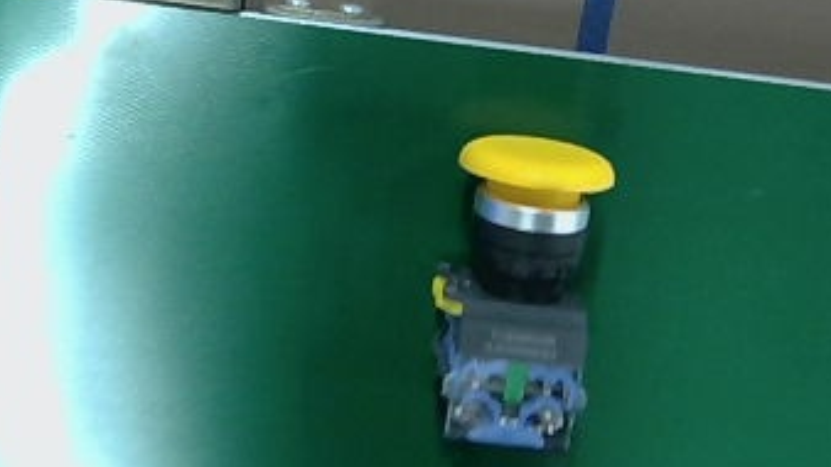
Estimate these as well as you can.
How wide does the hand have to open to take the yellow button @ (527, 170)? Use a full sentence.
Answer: The width across the yellow button @ (527, 170) works out to 2cm.
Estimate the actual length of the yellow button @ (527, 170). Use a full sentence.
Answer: From one end to the other, the yellow button @ (527, 170) is roughly 4cm.
